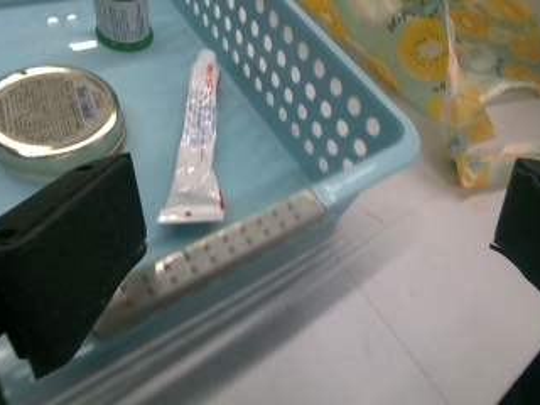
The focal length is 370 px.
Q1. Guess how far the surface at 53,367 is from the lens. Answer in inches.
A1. 2.5 in

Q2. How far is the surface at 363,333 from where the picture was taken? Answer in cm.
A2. 19.4 cm

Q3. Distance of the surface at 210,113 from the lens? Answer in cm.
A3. 22.7 cm

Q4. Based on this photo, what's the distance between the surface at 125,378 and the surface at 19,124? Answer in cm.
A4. 13.9 cm

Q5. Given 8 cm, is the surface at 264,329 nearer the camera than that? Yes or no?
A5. no

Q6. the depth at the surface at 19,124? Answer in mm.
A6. 197 mm

